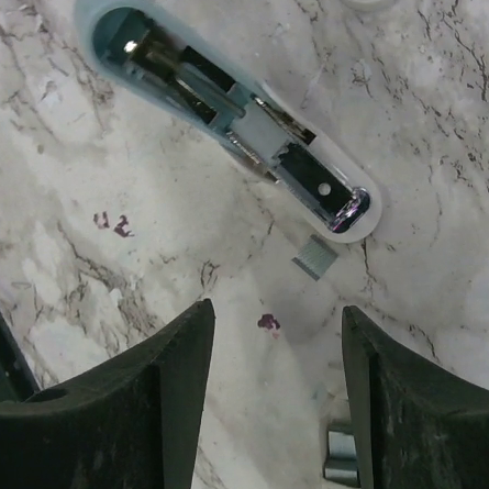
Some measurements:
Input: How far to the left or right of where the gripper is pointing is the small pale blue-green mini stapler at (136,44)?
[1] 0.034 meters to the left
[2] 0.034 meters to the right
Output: [1] 0.034 meters to the left
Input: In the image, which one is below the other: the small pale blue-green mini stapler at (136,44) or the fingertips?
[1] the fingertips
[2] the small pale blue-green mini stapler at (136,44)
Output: [1] the fingertips
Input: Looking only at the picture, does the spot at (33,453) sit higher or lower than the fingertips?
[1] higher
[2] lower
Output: [2] lower
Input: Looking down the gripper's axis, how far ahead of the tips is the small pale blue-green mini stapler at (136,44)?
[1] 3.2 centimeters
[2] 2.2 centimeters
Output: [1] 3.2 centimeters
